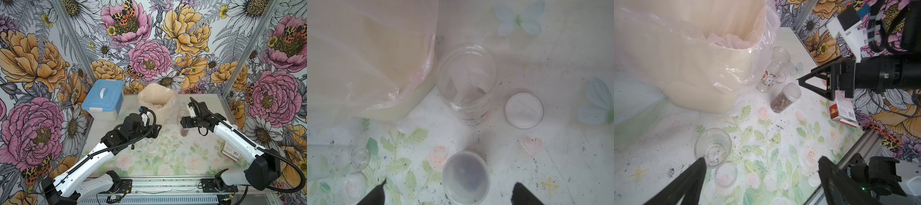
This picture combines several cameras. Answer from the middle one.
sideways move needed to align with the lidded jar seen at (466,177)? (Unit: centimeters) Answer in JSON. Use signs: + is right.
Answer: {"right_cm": 2.0}
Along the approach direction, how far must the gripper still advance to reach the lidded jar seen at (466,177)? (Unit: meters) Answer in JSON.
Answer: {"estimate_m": 0.045}
